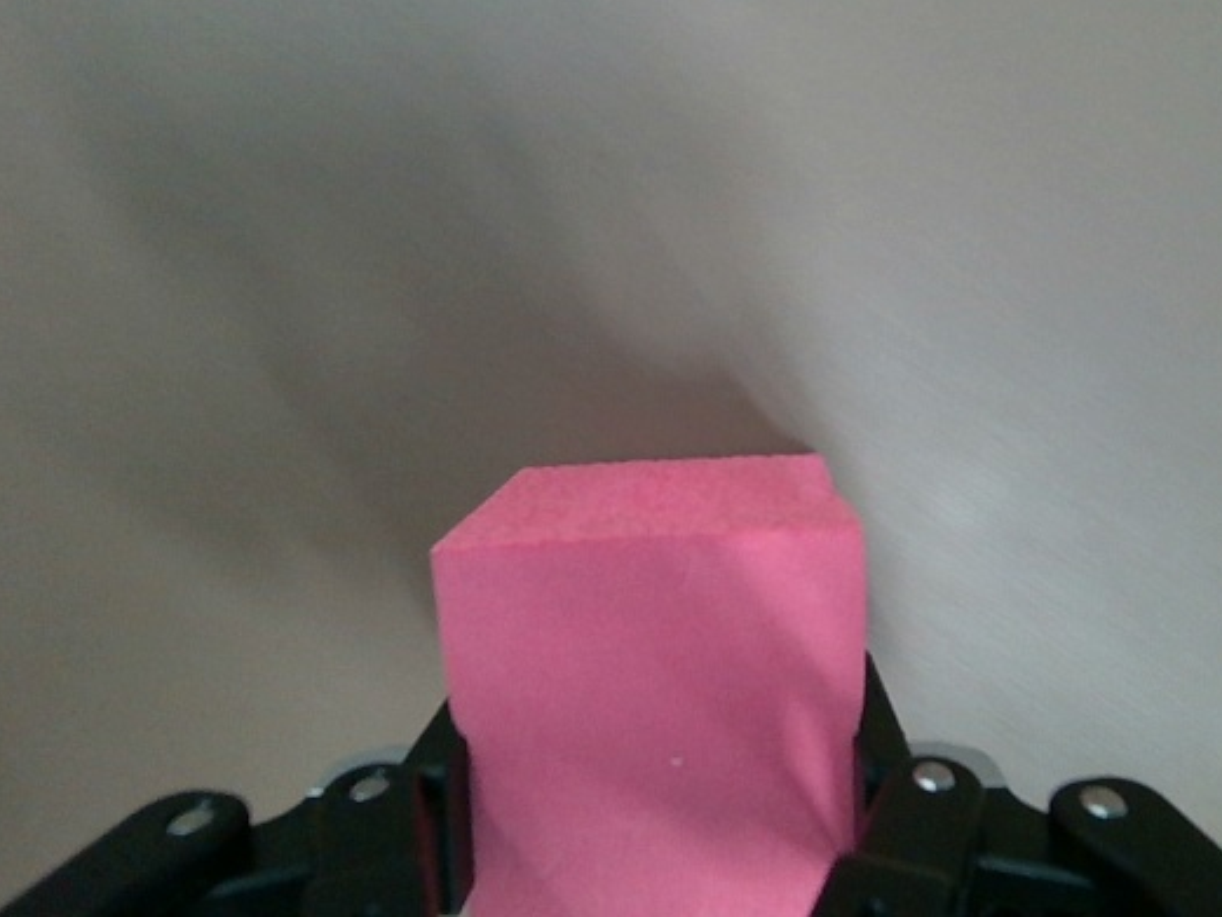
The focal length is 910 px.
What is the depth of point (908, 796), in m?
0.110
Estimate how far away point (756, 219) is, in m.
0.180
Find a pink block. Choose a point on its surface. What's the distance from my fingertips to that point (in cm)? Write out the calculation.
Where the fingertips would meet: at (674, 688), depth ≈ 16.4 cm
Pink block: at (653, 622), depth ≈ 12.0 cm
Forward = object depth - fingertip depth = 12.0 - 16.4 = -4.4 cm
Right of the fingertips ≈ 0.0 cm
Down from the fingertips ≈ -2.5 cm
Total distance = sqrt(forward^2 + right^2 + down^2) = sqrt((-4.4)^2 + 0.0^2 + (-2.5)^2) = 5.1 cm
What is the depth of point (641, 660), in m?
0.120
